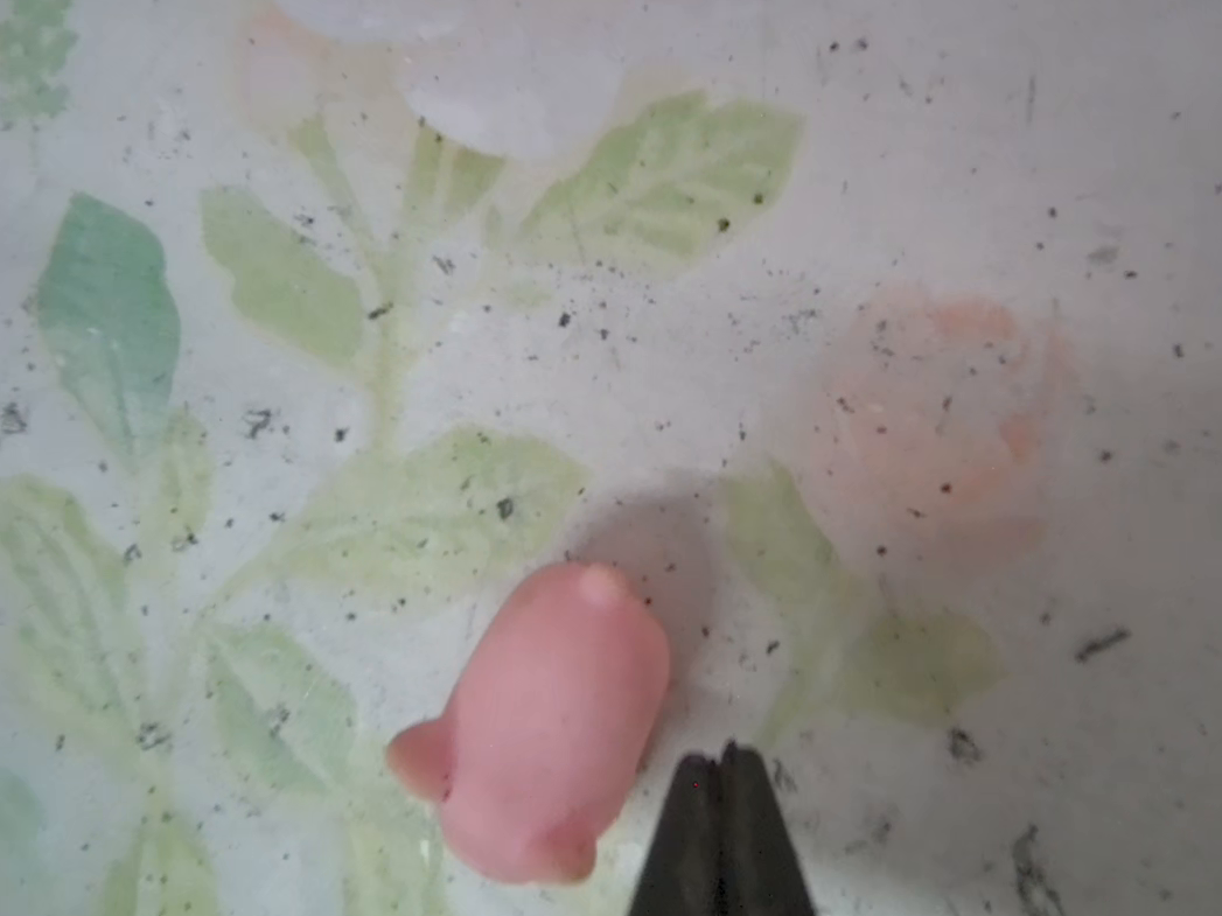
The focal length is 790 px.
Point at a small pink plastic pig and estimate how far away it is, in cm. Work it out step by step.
Position in the image: (531, 748)
Endpoints: (470, 658), (629, 788)
Span in the image = sqrt((629 - 470)^2 + (788 - 658)^2) = 205 px
Physical span: about 3.0 cm
Depth = focal length * physical span / span in the image = 790 * 3.0 / 205 = 11.6 cm
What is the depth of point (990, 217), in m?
0.14
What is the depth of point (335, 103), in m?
0.16
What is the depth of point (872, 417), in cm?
13.5
